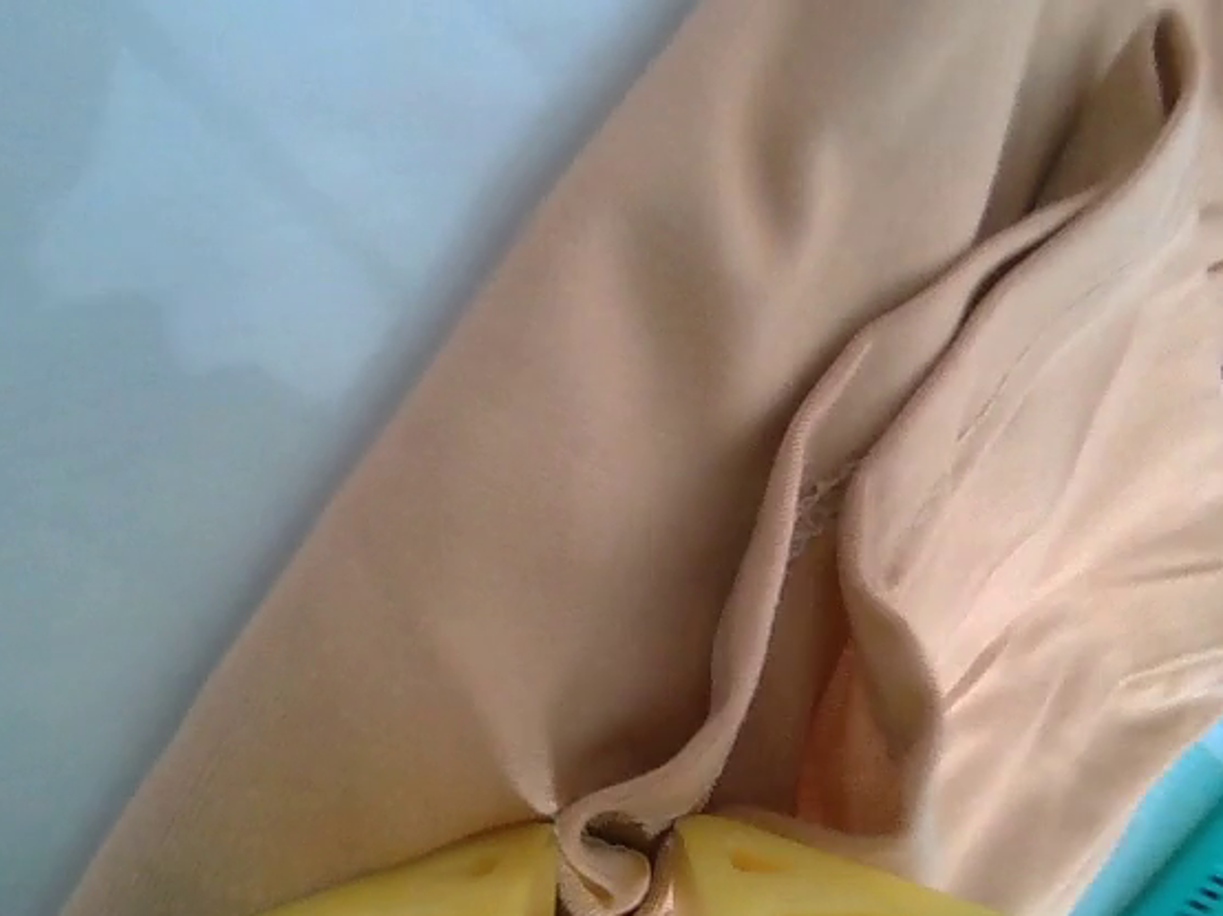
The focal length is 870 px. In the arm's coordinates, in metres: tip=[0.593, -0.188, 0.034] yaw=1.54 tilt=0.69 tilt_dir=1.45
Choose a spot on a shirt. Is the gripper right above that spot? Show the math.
Shirt: pixel (572, 510)
Where the gripper would land: (610, 860)
Error right in the picture ~ 0.003 m
Error up in the picture ~ 0.037 m
Picture right, in the arm's axes = (cos(yaw), sin(yaw)) = (cos(1.54), sin(1.54)) = (0.031, 1.000)
Picture up, in the arm's axes = (-sin(yaw), cos(yaw)) = (-1.000, 0.031)
Move = error right * picture right + error up * picture up = 0.003 * (0.031, 1.000) + 0.037 * (-1.000, 0.031) = (-0.037, 0.004) m
Goal = tip + move = (0.593, -0.188) + (-0.037, 0.004) = (0.556, -0.184) m
Distance to move = sqrt((-0.037)**2 + 0.004**2) = 0.037 m
Lined up (within 0.02 m)? 0.037 >= 0.02, so no
